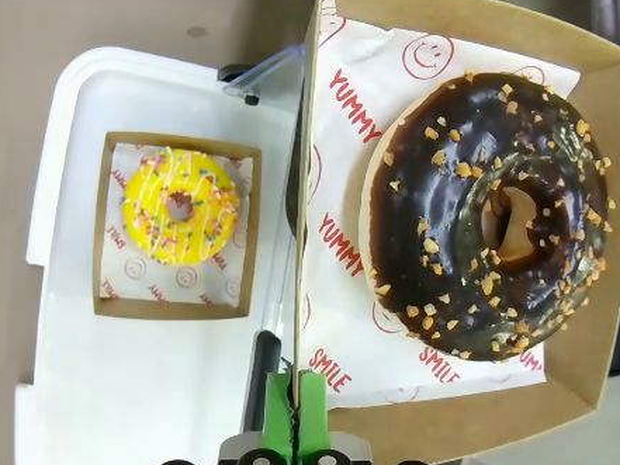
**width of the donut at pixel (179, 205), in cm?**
Roughly 9.2cm.

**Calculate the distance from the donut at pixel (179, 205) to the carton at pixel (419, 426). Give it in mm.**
~275mm

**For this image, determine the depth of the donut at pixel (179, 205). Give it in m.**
The donut at pixel (179, 205) sits about 0.395m away.

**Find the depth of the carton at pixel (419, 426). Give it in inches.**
That's 7.1in.

